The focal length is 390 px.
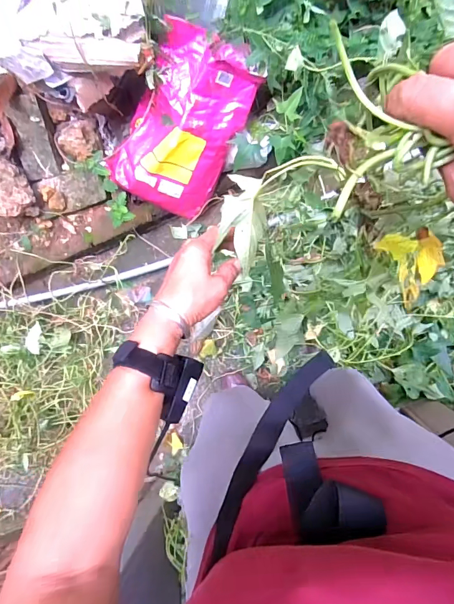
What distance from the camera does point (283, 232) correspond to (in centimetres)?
115.1

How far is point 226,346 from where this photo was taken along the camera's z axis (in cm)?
123.8

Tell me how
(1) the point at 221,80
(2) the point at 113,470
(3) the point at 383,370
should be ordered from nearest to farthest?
(2) the point at 113,470, (1) the point at 221,80, (3) the point at 383,370

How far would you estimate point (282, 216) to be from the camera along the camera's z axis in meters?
1.137

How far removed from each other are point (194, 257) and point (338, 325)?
82.0 cm

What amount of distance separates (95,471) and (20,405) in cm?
112.2

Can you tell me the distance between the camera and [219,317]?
1.227m

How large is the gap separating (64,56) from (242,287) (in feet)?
2.369

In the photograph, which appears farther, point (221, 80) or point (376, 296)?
point (376, 296)

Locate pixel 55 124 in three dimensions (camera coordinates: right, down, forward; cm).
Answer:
(-51.4, -53.1, 116.1)

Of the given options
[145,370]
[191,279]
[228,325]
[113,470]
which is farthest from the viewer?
[228,325]

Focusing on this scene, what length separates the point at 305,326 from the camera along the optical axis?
1.161 meters

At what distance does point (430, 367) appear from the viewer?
1061mm

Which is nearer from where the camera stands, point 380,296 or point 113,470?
point 113,470

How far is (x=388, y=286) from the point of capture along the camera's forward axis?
1.091 meters

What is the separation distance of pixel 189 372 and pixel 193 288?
9.1cm

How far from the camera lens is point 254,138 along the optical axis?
3.526 feet

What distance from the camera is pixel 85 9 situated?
2.713 ft

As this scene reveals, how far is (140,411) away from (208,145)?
2.865 feet

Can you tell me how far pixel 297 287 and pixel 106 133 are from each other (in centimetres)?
75.2

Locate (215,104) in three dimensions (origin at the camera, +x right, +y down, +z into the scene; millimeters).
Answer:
(-29, -492, 966)

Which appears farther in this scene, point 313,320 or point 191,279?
point 313,320

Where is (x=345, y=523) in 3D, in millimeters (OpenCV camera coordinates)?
(77, 144, 251)
